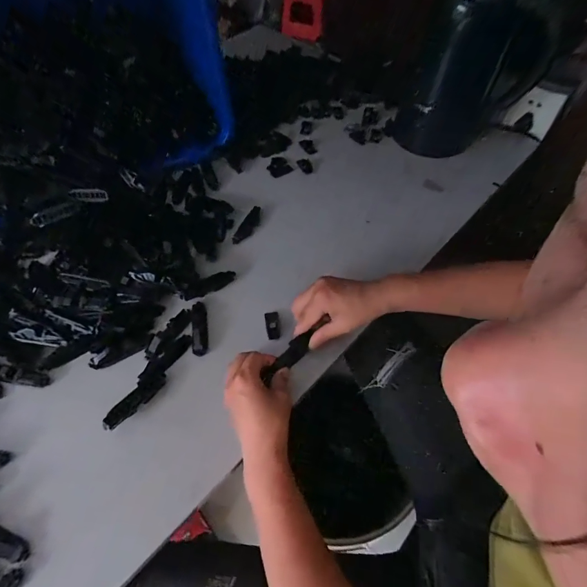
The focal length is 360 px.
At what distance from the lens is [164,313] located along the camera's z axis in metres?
0.497

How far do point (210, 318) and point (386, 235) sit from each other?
1.118 feet

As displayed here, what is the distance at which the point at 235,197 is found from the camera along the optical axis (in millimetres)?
625

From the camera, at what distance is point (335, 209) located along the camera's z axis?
2.091 ft

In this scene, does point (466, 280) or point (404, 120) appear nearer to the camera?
point (466, 280)

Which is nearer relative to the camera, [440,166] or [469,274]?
[469,274]

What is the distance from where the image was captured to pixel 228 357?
1.558ft

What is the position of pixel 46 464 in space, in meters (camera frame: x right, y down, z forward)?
(-0.280, 0.194, 0.407)

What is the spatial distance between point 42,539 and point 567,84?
981 millimetres

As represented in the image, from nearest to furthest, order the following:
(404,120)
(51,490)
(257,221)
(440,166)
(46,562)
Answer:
(46,562) < (51,490) < (257,221) < (440,166) < (404,120)

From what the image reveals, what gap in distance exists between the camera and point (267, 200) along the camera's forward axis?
619 millimetres

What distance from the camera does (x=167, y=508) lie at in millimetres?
394

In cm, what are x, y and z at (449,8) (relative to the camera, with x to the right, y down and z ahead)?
(23.4, -42.8, 54.1)

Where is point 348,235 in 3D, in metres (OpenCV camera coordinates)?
(0.096, -0.102, 0.627)

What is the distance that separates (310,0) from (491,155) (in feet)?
1.348

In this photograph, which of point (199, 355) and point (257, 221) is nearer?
point (199, 355)

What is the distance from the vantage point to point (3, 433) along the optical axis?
1.369 ft

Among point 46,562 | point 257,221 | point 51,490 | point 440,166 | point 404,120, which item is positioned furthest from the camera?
point 404,120

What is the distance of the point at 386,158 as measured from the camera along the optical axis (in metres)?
0.694

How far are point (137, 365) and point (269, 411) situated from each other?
0.196m

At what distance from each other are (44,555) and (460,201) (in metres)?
0.753

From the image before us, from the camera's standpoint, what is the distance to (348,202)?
25.38 inches

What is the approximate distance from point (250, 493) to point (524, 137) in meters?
0.770
